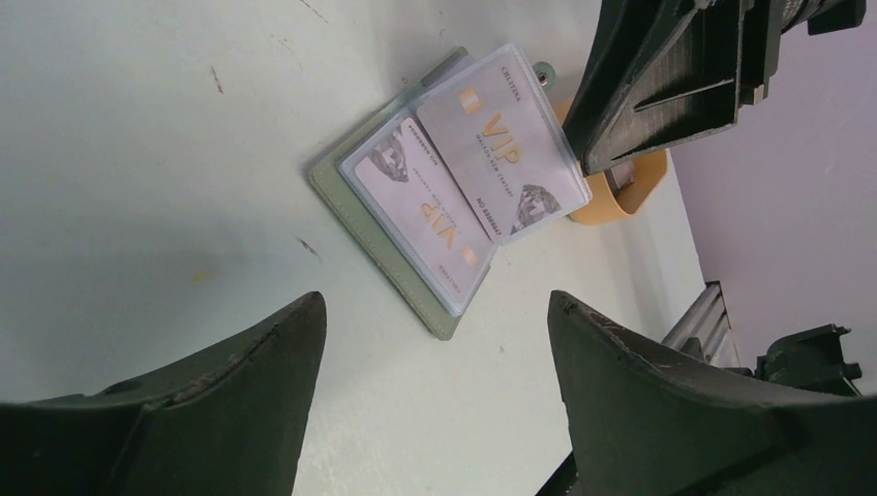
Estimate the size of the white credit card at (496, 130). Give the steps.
Actual size ≈ 8.9 cm
Edges: (462, 72), (549, 221)
Size in pixels = √((549 − 462)² + (221 − 72)²) = 173 px
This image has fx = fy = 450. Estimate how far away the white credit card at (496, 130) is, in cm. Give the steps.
Depth = focal length × actual size ÷ size in pixels = 450 × 8.9 ÷ 173 = 23.2 cm
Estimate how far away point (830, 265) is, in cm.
59.3
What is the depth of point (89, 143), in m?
0.132
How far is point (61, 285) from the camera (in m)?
0.122
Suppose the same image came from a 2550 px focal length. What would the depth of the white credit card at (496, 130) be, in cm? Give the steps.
Depth = focal length × actual size ÷ size in pixels = 2550 × 8.9 ÷ 173 = 131.2 cm
